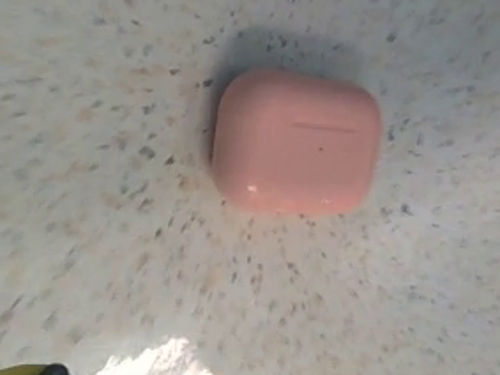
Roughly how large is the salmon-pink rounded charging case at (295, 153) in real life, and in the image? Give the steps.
True size ≈ 4.3 cm
Edges: (289, 211), (304, 76)
Size in pixels = √((304 − 289)² + (211 − 76)²) = 136 px
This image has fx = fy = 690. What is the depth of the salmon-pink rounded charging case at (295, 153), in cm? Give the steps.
Distance from the camera = focal length × true size / size in pixels = 690 × 4.3 / 136 = 21.8 cm
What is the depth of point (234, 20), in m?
0.216
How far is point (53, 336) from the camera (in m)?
0.194
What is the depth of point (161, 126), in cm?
20.6
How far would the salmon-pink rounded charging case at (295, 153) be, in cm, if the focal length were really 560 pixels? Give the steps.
Distance from the camera = focal length × true size / size in pixels = 560 × 4.3 / 136 = 17.7 cm
